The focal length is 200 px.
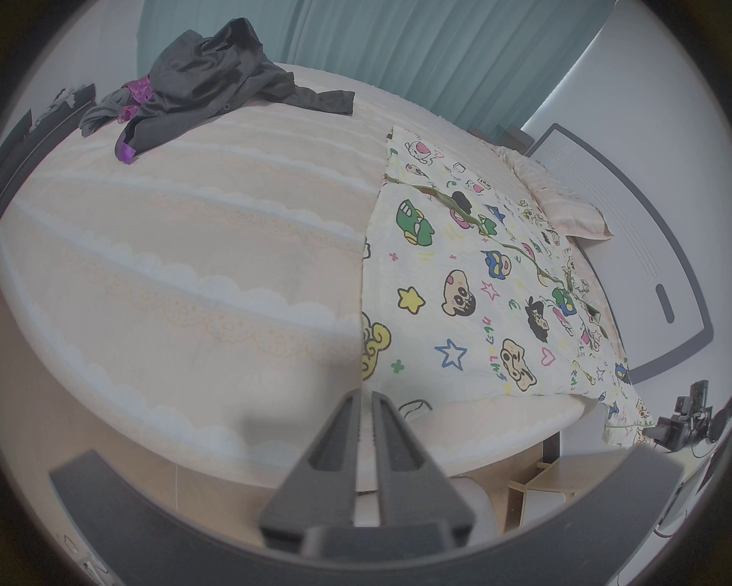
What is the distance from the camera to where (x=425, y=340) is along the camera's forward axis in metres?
0.12

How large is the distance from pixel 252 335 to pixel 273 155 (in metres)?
0.19

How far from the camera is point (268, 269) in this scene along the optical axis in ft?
0.38

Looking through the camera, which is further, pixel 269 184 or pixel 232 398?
pixel 269 184

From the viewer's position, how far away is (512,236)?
0.27 m

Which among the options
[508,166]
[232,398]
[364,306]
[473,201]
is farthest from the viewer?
[508,166]

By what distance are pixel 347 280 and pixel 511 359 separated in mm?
160

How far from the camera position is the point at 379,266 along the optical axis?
0.465ft

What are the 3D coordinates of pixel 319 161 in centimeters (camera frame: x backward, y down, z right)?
(-19.0, -14.5, -5.0)

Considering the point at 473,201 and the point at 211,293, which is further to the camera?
the point at 473,201

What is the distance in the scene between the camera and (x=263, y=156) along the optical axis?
0.547 feet

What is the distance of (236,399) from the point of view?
7.8 centimetres

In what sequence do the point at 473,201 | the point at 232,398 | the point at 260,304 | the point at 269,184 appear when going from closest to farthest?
1. the point at 232,398
2. the point at 260,304
3. the point at 269,184
4. the point at 473,201

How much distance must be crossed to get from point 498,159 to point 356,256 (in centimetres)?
107.6

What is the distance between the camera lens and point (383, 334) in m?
0.12

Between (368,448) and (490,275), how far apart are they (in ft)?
0.65

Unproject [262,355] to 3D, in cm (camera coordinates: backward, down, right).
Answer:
(-9.2, 3.2, -5.3)

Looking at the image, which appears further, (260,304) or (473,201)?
(473,201)

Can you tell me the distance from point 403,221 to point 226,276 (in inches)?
5.68

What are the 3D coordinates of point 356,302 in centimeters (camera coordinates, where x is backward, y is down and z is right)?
(-12.5, 0.6, -0.6)

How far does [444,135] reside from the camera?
526 mm

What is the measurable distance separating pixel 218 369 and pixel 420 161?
341 millimetres

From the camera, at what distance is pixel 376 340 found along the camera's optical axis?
114 millimetres
